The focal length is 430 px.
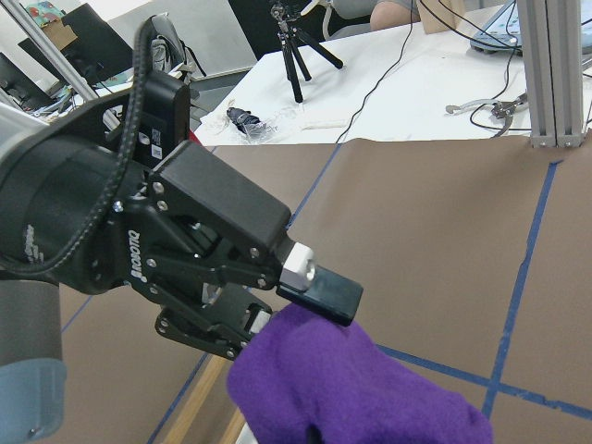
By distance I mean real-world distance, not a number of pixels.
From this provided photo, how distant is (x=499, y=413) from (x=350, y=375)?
0.325 m

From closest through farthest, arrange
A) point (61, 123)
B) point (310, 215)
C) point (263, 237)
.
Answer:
point (263, 237), point (61, 123), point (310, 215)

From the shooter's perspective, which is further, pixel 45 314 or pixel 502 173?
pixel 502 173

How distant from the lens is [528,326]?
0.481 metres

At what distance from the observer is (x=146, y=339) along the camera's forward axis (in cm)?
75.5

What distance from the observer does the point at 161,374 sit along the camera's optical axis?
684mm

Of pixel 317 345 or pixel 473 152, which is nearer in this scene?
pixel 317 345

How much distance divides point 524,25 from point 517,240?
0.268 m

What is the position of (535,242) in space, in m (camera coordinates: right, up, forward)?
(0.305, -0.028, 0.548)

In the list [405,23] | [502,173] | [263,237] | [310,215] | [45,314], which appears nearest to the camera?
[263,237]

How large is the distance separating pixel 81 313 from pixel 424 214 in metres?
0.724

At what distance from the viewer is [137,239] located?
226mm

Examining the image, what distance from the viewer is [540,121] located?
0.609m

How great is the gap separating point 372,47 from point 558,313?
3.624 feet

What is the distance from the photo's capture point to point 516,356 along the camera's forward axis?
1.528 feet

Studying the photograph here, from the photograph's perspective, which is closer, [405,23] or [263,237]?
[263,237]

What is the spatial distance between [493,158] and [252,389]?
1.963 ft

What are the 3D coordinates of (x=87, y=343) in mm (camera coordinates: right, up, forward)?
(-405, -238, 826)

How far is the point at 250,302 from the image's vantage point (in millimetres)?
271

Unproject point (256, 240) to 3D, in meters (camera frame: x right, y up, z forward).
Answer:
(-0.019, -0.010, 0.202)

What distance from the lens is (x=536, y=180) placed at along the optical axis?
610 mm

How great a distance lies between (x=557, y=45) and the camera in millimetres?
520

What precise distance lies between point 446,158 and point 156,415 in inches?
24.10
